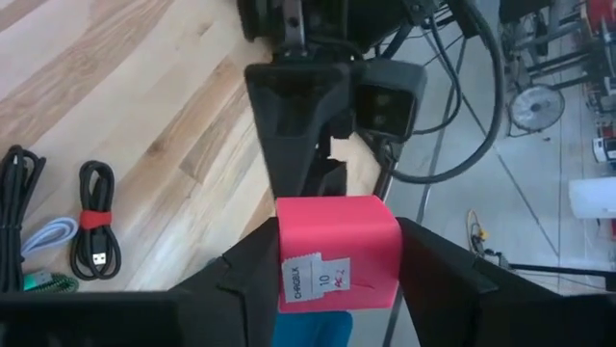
[request] How far off is the red block @ (x=337, y=236) from whoever took this picture?
[reply] approx. 9.5 cm
[request] lateral offset of the red block @ (x=337, y=236) from the gripper fingers?
[reply] 0.2 cm to the left
